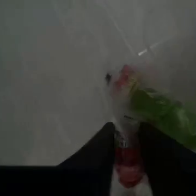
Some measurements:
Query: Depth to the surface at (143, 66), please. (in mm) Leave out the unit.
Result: 97
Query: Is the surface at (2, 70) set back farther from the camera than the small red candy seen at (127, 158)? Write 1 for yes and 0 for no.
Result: 1
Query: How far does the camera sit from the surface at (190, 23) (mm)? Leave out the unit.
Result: 83
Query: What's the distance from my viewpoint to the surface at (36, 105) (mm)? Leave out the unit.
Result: 136
